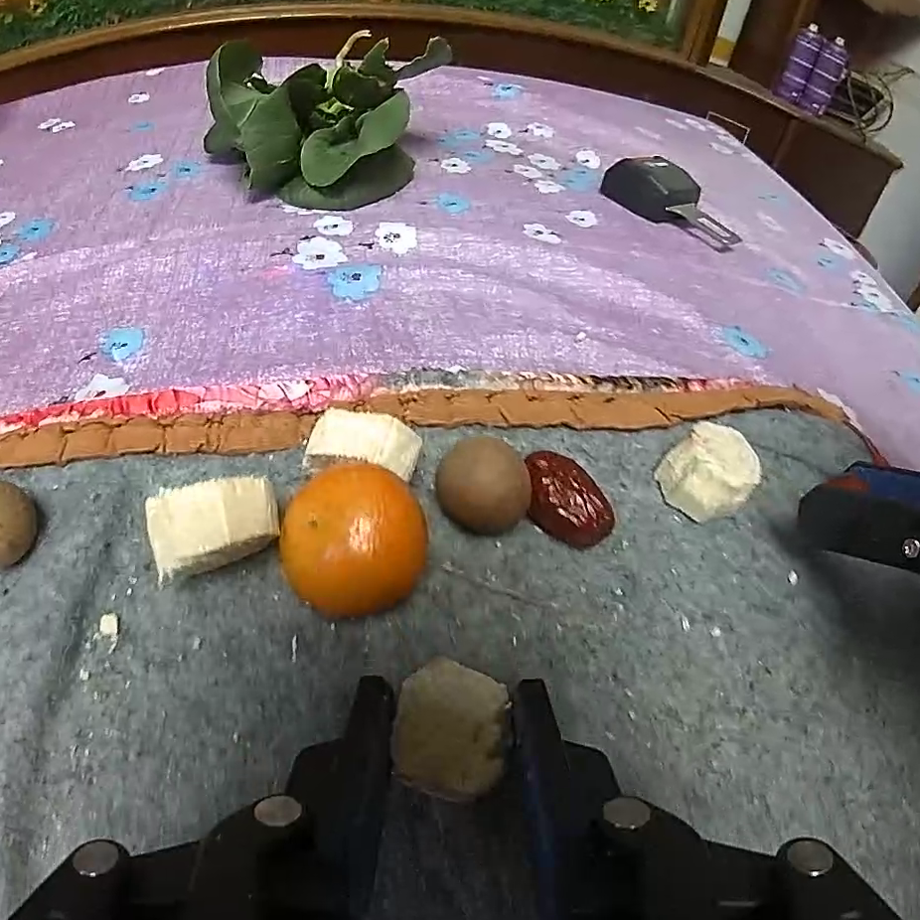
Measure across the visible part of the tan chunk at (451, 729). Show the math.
Physical span ~ 2.7 cm
Opposite edges: (442, 799), (461, 663)
Apparent span = sqrt((461 - 442)**2 + (799 - 663)**2) = 137 px
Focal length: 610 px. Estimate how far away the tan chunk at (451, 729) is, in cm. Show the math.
Distance from the camera = focal length * physical span / apparent span = 610 * 2.7 / 137 = 12.0 cm
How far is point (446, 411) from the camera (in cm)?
17.7
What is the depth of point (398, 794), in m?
0.12
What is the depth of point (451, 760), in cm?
10.9
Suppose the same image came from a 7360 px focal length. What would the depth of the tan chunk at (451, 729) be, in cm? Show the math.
Distance from the camera = focal length * physical span / apparent span = 7360 * 2.7 / 137 = 145.1 cm
